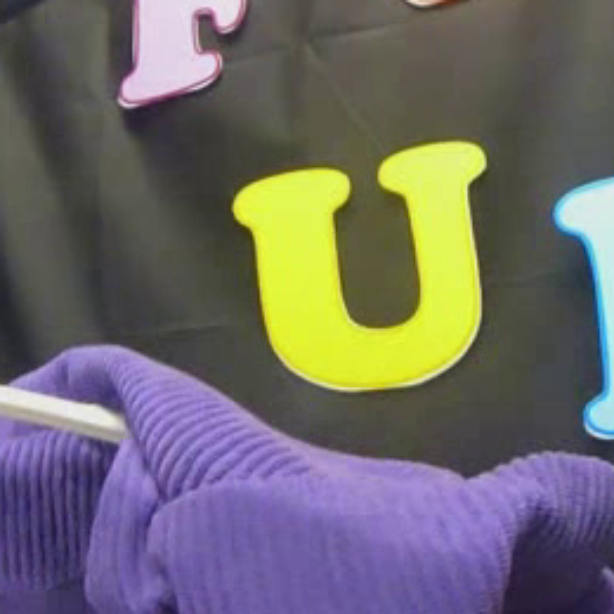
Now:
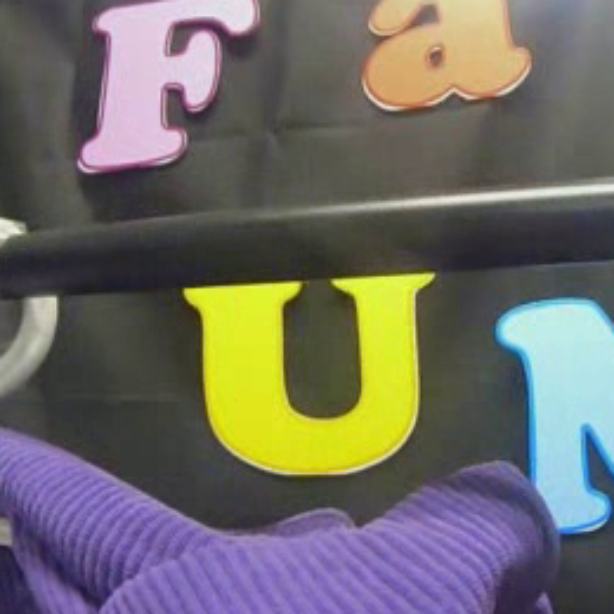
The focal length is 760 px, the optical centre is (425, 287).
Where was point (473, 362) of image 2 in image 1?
[534, 254]
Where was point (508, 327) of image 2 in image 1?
[567, 210]
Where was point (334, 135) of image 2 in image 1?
[370, 38]
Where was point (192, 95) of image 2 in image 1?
[222, 17]
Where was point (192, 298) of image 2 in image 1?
[241, 216]
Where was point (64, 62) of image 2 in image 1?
[97, 8]
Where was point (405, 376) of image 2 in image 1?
[464, 276]
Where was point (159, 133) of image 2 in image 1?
[194, 58]
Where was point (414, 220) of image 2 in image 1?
moved
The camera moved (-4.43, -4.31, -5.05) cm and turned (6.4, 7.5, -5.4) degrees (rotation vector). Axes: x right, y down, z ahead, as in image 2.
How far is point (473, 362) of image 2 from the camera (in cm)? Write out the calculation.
Match in image 1: (534, 254)
Lens distortion: too large to triangulate
Depth by eye ≈ 98.1 cm
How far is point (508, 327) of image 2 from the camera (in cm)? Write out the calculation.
Match in image 1: (567, 210)
Lens distortion: too large to triangulate
Depth by eye ≈ 97.4 cm
